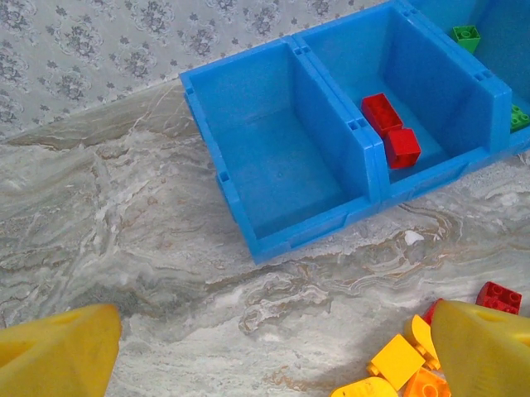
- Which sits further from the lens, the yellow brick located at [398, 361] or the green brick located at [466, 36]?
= green brick
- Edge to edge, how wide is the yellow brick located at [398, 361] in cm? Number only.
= 3.9
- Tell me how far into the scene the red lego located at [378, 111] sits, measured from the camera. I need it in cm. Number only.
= 45.2
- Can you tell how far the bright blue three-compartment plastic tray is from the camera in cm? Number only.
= 45.9
